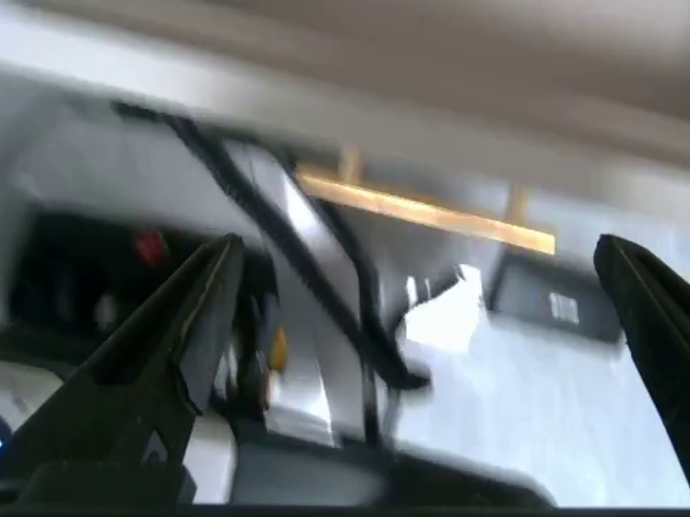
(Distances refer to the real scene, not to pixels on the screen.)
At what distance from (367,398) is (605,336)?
40.2 cm

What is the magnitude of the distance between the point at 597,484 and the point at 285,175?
0.72m

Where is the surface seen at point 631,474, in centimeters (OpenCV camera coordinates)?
(47.4, 35.9, 72.6)

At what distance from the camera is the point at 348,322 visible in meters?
0.50

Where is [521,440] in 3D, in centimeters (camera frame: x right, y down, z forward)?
(28.9, 29.9, 74.0)

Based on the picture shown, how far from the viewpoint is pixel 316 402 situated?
53.4 centimetres

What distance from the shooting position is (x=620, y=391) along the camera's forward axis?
0.69 meters

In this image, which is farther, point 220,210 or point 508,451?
point 508,451

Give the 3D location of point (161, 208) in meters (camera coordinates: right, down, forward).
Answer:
(-0.199, -0.054, 0.529)

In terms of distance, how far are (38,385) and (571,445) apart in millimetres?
734

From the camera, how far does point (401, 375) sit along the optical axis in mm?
486

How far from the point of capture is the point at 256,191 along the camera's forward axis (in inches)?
18.37

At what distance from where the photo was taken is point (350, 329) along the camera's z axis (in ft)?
1.64

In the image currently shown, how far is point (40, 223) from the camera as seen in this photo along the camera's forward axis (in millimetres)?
567

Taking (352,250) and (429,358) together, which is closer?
(352,250)

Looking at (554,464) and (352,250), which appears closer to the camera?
(352,250)

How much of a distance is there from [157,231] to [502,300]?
47.6 cm

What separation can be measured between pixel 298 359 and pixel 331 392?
2.12 inches

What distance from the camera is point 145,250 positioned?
0.55 meters

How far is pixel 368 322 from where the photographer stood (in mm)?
503

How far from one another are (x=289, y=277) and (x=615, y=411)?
1.896 ft
